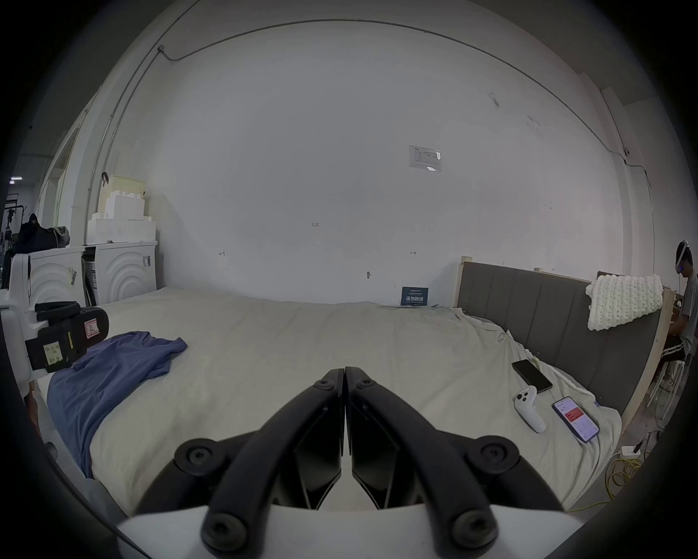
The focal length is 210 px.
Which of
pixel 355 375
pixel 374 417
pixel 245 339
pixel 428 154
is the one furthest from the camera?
pixel 428 154

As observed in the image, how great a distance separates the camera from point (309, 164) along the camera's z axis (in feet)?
3.75

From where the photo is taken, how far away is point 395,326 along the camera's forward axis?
841mm

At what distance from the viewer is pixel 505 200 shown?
3.859 feet

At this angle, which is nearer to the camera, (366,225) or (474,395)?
(474,395)

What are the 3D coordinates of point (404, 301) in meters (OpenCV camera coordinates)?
(0.347, 0.136, 1.272)

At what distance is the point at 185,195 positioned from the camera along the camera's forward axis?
1.14 m

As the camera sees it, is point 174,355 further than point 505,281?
No

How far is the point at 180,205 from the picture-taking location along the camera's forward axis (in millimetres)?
1150

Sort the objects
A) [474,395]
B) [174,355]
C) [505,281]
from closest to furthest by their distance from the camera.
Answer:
[474,395] < [174,355] < [505,281]

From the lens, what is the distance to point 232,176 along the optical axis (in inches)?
44.76

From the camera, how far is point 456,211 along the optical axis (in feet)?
3.92

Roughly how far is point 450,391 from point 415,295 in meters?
0.89

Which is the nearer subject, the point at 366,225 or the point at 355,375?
the point at 355,375

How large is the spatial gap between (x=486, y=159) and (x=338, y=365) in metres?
1.64

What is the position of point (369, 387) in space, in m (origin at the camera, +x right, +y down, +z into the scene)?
(0.009, 0.046, 0.081)

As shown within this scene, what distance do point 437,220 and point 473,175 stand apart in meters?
0.46

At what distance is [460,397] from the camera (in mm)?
395

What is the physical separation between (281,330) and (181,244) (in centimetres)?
118.3

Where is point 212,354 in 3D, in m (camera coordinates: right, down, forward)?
(-0.402, 0.218, 0.494)

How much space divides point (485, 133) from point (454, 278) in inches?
46.15

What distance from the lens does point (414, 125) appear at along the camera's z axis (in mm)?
1096

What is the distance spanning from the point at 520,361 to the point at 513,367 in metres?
0.05
